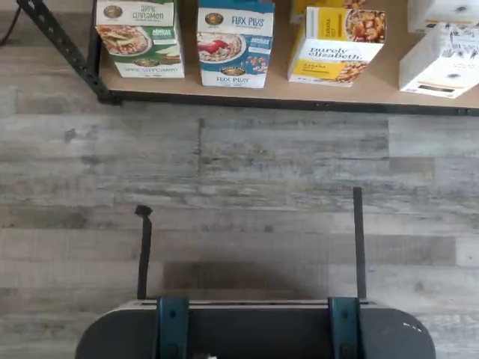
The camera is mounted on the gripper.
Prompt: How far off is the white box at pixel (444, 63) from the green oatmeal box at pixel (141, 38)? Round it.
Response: Just about 0.52 metres.

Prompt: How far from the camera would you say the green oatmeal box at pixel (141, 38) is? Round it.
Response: The depth is 0.75 metres.

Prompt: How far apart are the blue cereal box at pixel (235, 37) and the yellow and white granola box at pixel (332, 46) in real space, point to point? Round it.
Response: Roughly 0.16 metres.

